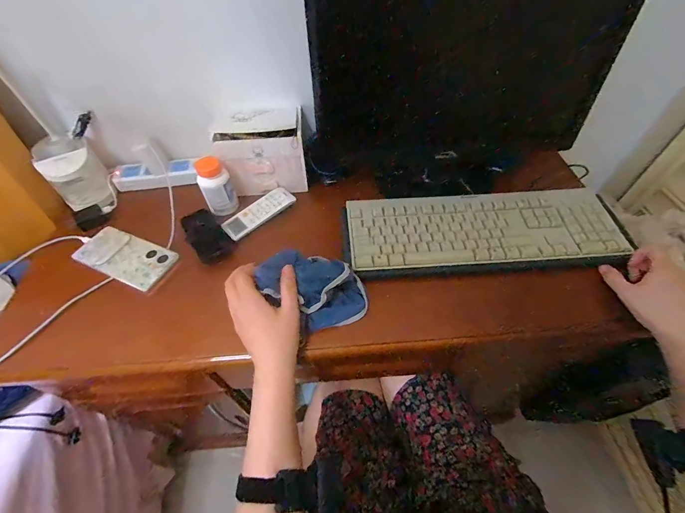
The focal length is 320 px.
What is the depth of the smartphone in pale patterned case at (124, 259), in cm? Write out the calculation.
Edge pixels: (87, 240), (164, 275)
Actual size across the line of sight: about 13.6 cm
Apparent size = sqrt((164 - 87)^2 + (275 - 240)^2) = 85 px
Depth = focal length * actual size / apparent size = 320 * 13.6 / 85 = 51.2 cm
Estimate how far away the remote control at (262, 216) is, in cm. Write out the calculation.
Edge pixels: (227, 234), (289, 192)
Actual size across the line of sight: about 13.2 cm
Apparent size = sqrt((289 - 227)^2 + (234 - 192)^2) = 75 px
Depth = focal length * actual size / apparent size = 320 * 13.2 / 75 = 56.3 cm
